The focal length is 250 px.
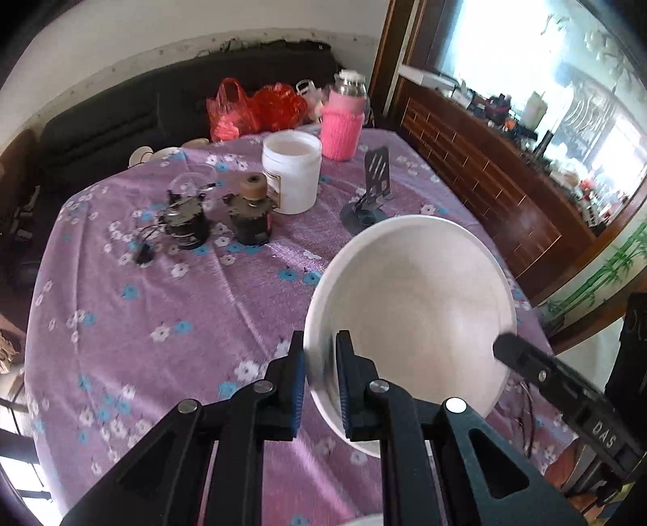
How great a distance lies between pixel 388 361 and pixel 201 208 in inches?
11.48

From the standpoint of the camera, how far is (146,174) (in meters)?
0.394

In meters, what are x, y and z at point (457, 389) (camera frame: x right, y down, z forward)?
(0.088, 0.076, 0.132)

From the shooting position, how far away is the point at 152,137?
34.08 inches

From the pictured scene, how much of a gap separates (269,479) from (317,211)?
0.375 meters

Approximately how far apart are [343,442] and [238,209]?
0.304m

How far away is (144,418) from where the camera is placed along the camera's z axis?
0.192 meters

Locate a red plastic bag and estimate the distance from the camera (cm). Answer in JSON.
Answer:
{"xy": [259, 105], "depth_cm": 86.6}

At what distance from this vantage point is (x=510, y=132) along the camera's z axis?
656mm

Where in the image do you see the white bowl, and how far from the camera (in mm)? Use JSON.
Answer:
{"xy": [412, 308], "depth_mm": 153}

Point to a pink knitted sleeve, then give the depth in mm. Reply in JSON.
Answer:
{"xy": [343, 121], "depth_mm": 395}

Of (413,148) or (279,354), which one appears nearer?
(279,354)

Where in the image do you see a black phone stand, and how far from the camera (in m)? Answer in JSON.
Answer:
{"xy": [369, 194], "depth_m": 0.333}

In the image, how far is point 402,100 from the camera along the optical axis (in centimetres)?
107.6

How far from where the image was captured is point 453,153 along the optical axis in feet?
2.913

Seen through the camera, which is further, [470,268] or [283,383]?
[470,268]

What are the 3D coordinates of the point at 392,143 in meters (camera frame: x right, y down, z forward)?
(0.178, -0.331, 0.553)

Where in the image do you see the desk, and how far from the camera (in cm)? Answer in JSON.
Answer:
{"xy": [170, 308], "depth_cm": 27.1}

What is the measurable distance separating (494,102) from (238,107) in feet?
3.481

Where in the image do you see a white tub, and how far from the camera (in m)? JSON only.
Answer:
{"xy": [291, 176], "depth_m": 0.316}

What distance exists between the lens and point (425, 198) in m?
0.437

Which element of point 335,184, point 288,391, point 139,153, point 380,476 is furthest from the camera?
point 139,153

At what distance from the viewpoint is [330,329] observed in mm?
119
